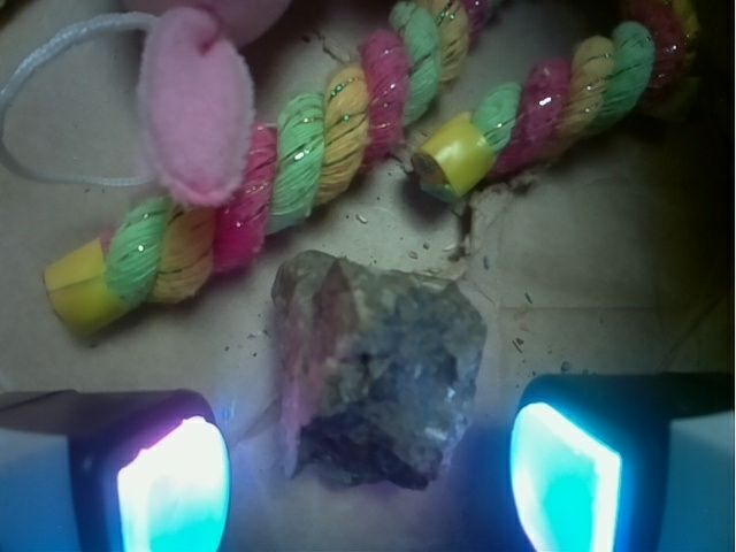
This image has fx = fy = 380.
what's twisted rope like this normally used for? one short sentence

Rope is normally used for tying or pulling things.

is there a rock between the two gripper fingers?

Yes, there's a rock between the fingers.

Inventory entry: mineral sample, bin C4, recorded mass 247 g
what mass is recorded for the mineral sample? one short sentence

The recorded mass is 247 g.

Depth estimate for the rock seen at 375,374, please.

approximately 4.7 cm

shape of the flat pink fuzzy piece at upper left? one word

Oval

